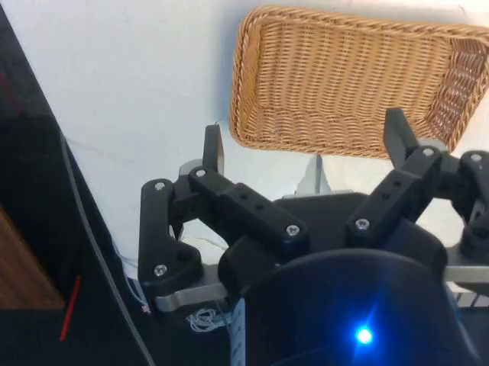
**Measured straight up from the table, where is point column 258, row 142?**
It's 6.0 cm up.

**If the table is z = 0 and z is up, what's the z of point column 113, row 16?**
Its height is 0.0 cm.

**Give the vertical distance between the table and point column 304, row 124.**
It's 2.3 cm up.

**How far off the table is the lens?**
It's 52.2 cm up.

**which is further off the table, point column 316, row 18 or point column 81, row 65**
It's point column 316, row 18.

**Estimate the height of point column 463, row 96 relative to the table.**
It's 3.8 cm up.

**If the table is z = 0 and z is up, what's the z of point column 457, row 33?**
It's 4.9 cm up.

